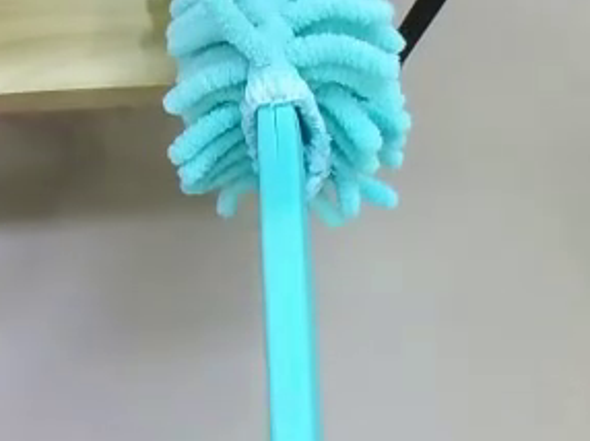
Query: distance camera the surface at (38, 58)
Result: 276 millimeters
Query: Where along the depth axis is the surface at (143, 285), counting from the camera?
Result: 420 millimeters
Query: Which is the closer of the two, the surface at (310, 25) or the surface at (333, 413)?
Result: The surface at (310, 25)
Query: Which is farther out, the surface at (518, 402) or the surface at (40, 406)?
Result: The surface at (518, 402)
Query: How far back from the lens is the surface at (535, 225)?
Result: 514 millimeters
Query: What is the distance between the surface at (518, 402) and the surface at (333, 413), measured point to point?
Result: 128 millimeters
